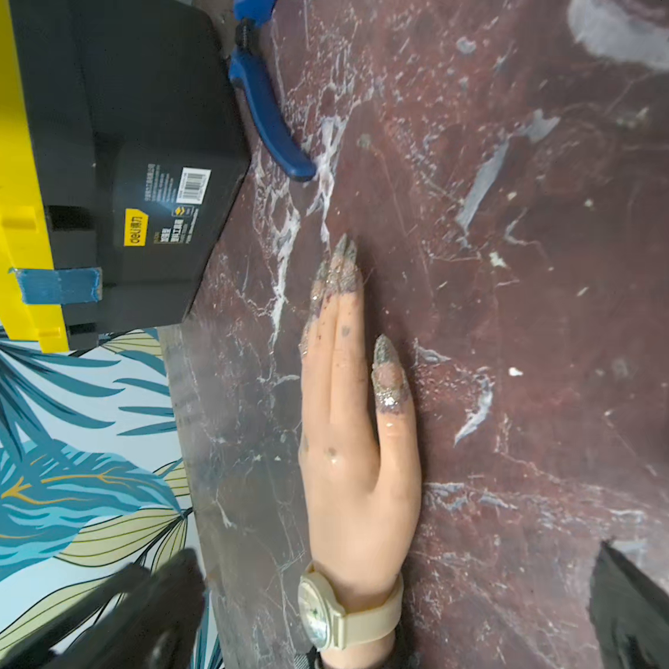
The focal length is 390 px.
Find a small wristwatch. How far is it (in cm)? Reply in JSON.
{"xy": [338, 627], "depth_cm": 18.7}
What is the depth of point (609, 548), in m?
0.09
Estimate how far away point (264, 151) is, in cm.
29.6
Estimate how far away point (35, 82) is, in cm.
22.3
